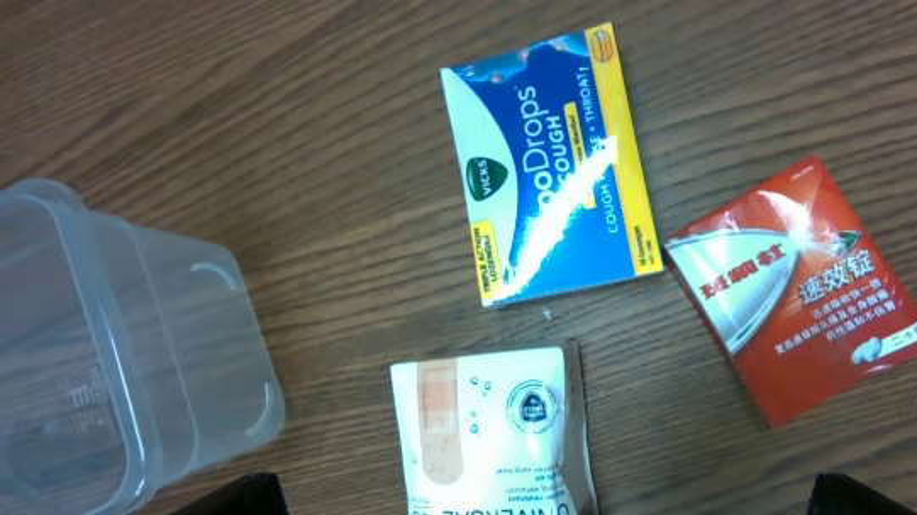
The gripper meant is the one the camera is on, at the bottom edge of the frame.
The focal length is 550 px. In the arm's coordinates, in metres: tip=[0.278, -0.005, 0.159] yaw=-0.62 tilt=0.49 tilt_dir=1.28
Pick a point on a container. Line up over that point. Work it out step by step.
Container: pixel (141, 397)
Going straight down, the gripper lands at: (599, 386)
Offset right in the image ≈ -0.171 m
Offset up in the image ≈ 0.001 m
Image right, in the arm's axes = (cos(yaw), sin(yaw)) = (cos(-0.62), sin(-0.62)) = (0.814, -0.581)
Image up, in the arm's axes = (-sin(yaw), cos(yaw)) = (0.581, 0.814)
Move = offset right × image right + offset up × image up = -0.171 × (0.814, -0.581) + 0.001 × (0.581, 0.814) = (-0.139, 0.100) m
Target = tip + move = (0.278, -0.005) + (-0.139, 0.100) = (0.139, 0.095) m
Length of the move = √((-0.139)² + 0.100²) = 0.171 m
Lined up already (within 0.02 m)? 0.171 ≥ 0.02, so no
